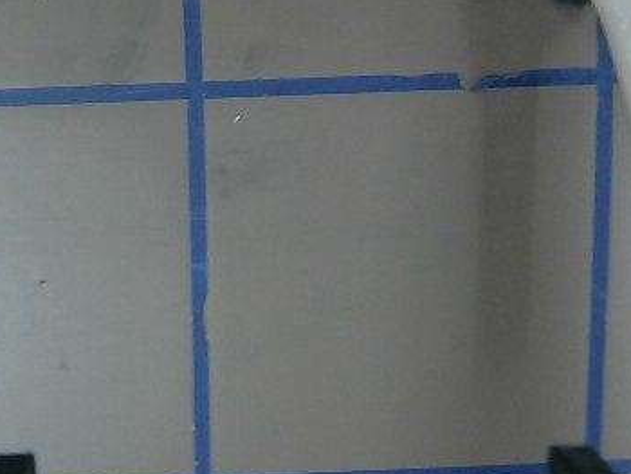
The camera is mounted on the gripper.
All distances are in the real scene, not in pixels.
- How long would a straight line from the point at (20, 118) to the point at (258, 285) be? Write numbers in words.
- Seventeen centimetres
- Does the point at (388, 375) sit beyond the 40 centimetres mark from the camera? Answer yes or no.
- Yes
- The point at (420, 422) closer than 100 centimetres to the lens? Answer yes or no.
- Yes
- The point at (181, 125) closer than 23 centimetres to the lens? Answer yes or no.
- No
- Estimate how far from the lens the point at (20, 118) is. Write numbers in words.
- Forty-six centimetres
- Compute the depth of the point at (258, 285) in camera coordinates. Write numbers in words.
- Fifty centimetres
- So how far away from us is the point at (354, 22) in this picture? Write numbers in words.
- Forty-seven centimetres
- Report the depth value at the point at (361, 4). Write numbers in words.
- Forty-seven centimetres
